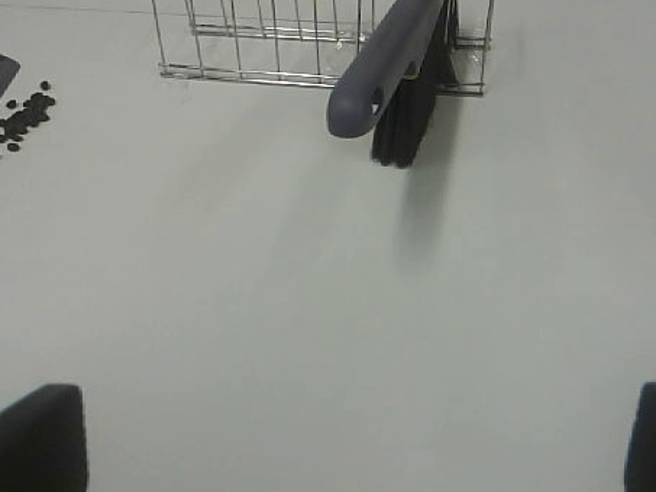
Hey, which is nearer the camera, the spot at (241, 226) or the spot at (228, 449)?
The spot at (228, 449).
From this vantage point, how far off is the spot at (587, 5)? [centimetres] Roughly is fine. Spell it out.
Seventy-five centimetres.
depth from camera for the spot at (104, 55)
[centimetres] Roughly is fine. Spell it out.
Seventy-two centimetres.
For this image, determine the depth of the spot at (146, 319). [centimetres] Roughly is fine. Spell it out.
Forty-eight centimetres.
